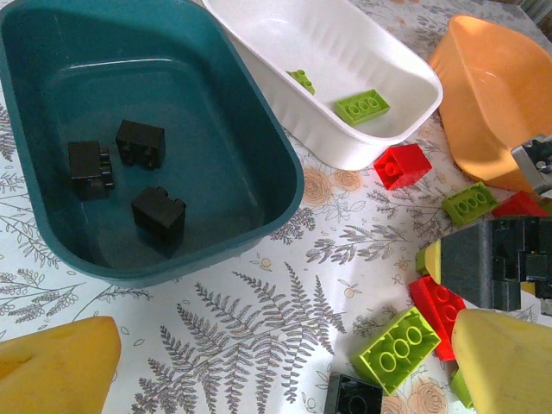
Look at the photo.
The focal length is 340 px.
how much further forward from fingertips to the white container at [379, 147]
Close to 213mm.

How far is the teal container at [285, 173] in front of your fingers, counting only the direction they point?
167mm.

By how much, and which way, is the white container at [379, 147] off to the side of the gripper?
About 84mm to the right.

